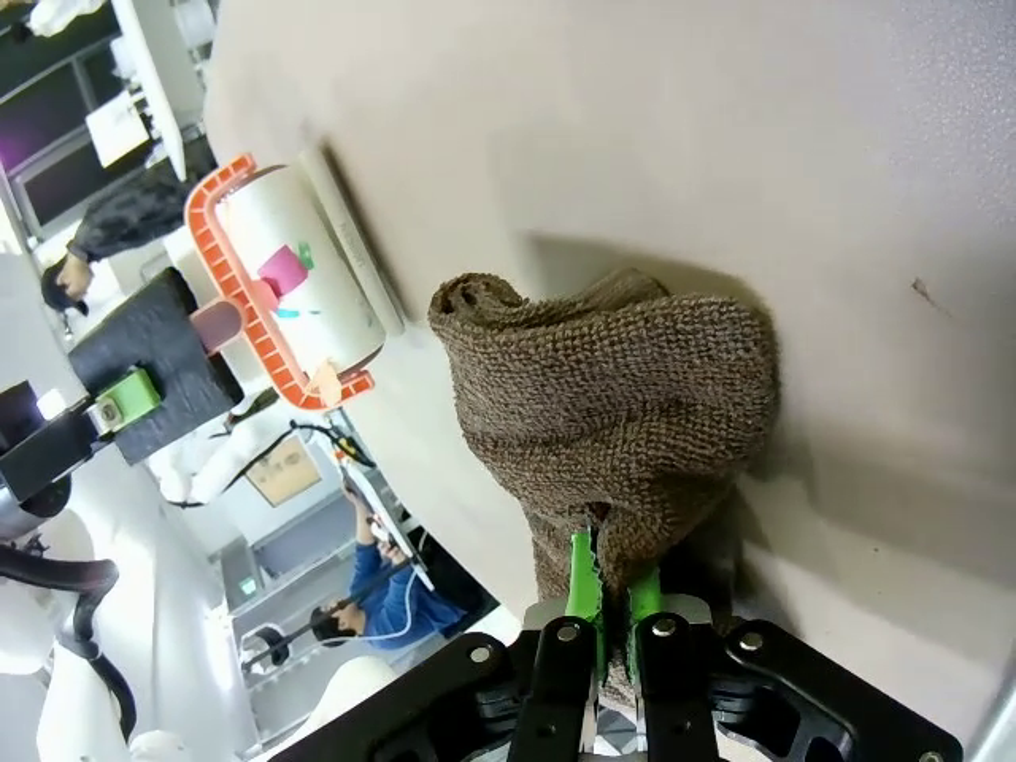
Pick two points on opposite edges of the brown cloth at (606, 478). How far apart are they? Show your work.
True size ≈ 6.7 cm
Edges: (601, 282), (610, 593)
Apparent size = √((610 − 601)² + (593 − 282)²) = 311 px
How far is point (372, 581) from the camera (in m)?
2.651
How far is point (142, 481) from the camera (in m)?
4.543
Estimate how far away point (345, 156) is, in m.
0.245
